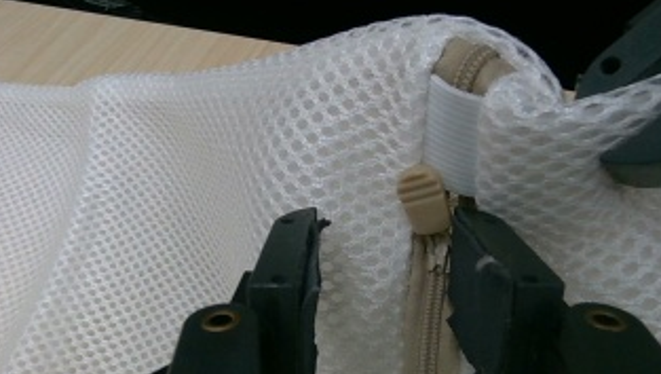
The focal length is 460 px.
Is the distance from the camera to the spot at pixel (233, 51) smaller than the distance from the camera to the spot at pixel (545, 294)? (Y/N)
N.
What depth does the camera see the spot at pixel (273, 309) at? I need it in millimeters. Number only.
76
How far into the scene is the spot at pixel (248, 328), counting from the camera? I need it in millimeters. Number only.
69
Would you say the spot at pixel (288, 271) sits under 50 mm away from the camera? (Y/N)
N.
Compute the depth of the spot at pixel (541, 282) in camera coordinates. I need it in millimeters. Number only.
65
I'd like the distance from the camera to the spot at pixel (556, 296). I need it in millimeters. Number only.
64
